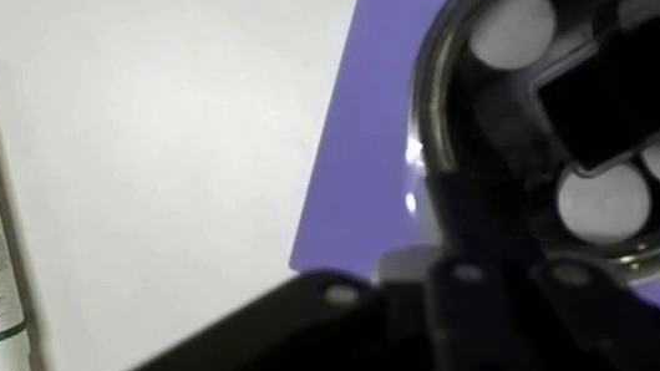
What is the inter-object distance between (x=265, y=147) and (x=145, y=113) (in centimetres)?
4.8

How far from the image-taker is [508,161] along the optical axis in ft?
0.749

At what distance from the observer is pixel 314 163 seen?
33.1 centimetres

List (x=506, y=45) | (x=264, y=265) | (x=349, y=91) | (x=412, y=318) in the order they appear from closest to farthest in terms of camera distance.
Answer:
(x=412, y=318)
(x=506, y=45)
(x=349, y=91)
(x=264, y=265)

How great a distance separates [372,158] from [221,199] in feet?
0.199

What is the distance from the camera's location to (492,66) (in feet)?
0.732

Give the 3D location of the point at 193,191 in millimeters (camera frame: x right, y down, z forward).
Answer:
(-52, 2, 344)

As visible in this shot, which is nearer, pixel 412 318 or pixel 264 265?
pixel 412 318

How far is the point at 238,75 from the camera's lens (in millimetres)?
329

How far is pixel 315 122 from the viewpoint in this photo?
0.328 metres

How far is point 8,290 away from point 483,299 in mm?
281

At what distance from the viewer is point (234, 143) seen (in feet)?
1.103

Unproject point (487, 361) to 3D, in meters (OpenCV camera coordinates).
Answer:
(0.017, 0.019, 0.102)

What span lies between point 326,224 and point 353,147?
0.031 metres

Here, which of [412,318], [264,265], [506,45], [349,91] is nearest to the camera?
[412,318]

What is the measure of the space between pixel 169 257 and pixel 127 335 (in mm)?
40

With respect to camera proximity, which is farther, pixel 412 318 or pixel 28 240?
pixel 28 240

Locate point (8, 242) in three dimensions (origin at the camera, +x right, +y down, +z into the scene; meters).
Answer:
(-0.130, 0.023, 0.367)

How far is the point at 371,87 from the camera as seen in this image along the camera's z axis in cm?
32.0

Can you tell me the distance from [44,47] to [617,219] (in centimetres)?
22.1

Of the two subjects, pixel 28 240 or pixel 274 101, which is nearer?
pixel 274 101

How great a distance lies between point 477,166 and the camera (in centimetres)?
22.7

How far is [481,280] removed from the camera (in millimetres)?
128
